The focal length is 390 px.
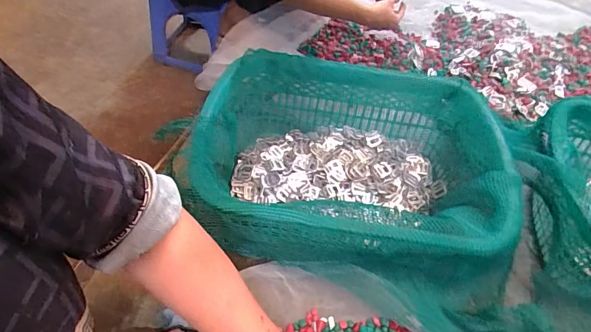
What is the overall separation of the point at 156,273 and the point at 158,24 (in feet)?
3.262

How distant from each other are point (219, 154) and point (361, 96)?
30.1cm

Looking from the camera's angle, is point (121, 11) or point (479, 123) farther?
point (121, 11)

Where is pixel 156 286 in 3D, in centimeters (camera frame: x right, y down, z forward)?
(-12.6, 10.9, 34.8)

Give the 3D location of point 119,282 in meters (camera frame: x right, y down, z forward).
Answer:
(-0.266, 0.177, 0.582)

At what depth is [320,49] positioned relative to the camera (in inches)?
40.79

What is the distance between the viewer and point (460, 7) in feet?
4.220

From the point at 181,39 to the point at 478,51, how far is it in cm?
92.0

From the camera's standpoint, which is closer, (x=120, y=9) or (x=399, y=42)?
(x=399, y=42)

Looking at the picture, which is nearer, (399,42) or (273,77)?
(273,77)

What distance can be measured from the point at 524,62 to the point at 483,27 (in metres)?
0.209

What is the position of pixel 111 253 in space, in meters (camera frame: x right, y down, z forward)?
(-0.149, 0.071, 0.313)

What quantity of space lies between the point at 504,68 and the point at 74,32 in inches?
52.48

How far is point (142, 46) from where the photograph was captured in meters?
1.253

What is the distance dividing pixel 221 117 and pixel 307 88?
0.691ft

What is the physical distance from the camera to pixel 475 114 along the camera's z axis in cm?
69.1

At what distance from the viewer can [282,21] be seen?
942mm

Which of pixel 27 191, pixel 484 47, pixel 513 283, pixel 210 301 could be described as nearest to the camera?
pixel 27 191

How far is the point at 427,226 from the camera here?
49.4 cm

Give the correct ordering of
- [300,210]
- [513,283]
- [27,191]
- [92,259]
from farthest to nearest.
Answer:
1. [513,283]
2. [300,210]
3. [92,259]
4. [27,191]

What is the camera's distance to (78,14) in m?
1.363

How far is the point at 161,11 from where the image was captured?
1.107 metres

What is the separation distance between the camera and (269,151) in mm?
694
